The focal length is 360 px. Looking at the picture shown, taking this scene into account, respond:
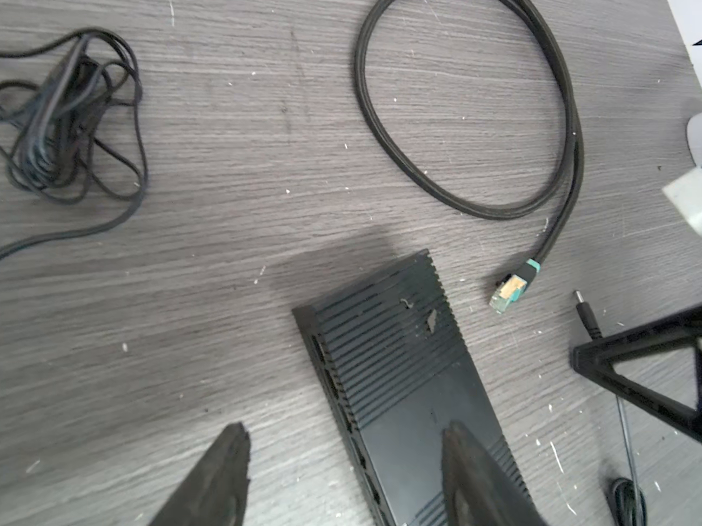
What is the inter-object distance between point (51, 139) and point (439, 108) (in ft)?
0.686

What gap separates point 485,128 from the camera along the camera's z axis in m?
0.253

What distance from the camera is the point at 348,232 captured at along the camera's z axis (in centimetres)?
19.3

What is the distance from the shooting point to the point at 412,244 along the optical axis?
0.685 feet

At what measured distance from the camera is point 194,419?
0.148 m

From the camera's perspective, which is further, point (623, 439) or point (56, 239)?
point (623, 439)

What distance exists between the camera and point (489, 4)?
283 millimetres

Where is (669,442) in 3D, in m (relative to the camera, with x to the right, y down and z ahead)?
(0.224, 0.118, 0.270)

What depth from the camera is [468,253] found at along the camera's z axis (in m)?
0.225

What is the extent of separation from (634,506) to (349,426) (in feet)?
0.657

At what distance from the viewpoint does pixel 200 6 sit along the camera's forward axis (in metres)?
0.179

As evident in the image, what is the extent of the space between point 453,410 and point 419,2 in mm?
249

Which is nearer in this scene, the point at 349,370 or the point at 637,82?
the point at 349,370

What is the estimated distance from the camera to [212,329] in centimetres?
15.7

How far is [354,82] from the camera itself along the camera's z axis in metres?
0.213

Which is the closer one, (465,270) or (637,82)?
(465,270)

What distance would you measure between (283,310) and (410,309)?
0.059 meters

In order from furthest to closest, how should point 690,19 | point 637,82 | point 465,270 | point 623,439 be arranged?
point 690,19 → point 637,82 → point 623,439 → point 465,270

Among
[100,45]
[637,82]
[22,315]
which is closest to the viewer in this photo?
[22,315]

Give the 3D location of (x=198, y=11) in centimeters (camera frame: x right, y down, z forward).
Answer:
(-7.9, -12.3, 17.8)

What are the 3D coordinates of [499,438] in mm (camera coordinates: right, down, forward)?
(69, 76, 177)

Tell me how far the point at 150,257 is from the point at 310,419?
3.80 inches

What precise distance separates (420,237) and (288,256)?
0.080 m
